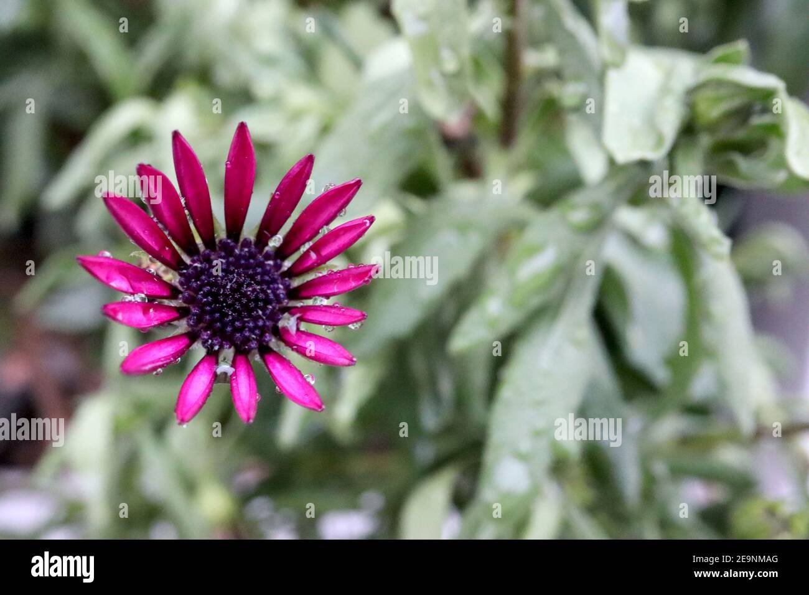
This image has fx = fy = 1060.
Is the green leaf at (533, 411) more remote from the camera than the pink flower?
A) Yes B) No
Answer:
A) Yes
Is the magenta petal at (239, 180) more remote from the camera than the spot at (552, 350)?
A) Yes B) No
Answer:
B) No
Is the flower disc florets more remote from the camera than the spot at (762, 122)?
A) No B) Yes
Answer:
A) No
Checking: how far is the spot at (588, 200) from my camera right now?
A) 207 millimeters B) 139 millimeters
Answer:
A) 207 millimeters
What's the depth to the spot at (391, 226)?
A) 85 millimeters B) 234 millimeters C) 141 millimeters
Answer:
B) 234 millimeters
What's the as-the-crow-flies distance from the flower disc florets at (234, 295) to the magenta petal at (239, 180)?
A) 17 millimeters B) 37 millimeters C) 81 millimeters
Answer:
A) 17 millimeters
